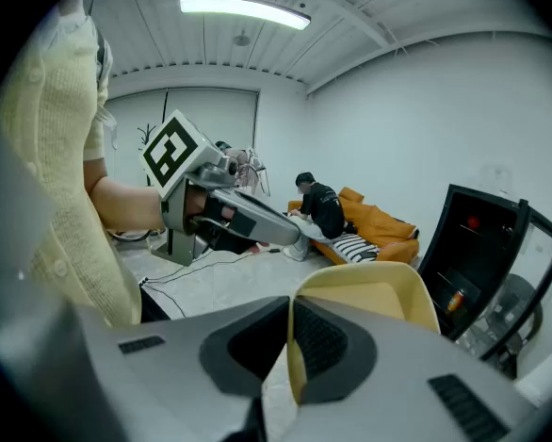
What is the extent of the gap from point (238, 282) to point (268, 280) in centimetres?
28.0

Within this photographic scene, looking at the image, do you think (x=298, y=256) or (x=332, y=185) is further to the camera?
(x=332, y=185)

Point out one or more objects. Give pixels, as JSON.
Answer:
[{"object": "fridge", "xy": [477, 258]}, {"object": "yellow wall", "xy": [371, 292]}]

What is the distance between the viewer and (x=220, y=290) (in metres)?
1.12

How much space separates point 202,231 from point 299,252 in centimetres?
147.4

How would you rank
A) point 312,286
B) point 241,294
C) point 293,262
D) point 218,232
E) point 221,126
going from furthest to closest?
point 221,126
point 293,262
point 241,294
point 218,232
point 312,286

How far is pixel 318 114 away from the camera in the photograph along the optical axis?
2.21 metres

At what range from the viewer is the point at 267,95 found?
7.392ft

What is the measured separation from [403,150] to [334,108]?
1396 mm

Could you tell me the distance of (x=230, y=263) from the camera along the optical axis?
1486 millimetres

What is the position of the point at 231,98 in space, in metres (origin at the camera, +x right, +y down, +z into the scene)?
(-0.934, -2.423, 2.293)

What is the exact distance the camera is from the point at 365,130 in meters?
1.42

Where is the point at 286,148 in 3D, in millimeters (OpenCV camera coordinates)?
(193, -1420, 2604)

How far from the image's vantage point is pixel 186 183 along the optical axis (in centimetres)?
11.1

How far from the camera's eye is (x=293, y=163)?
270.0 cm

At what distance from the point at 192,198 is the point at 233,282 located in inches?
50.56

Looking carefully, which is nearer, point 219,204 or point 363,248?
point 219,204

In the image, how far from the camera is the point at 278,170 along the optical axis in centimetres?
268.6
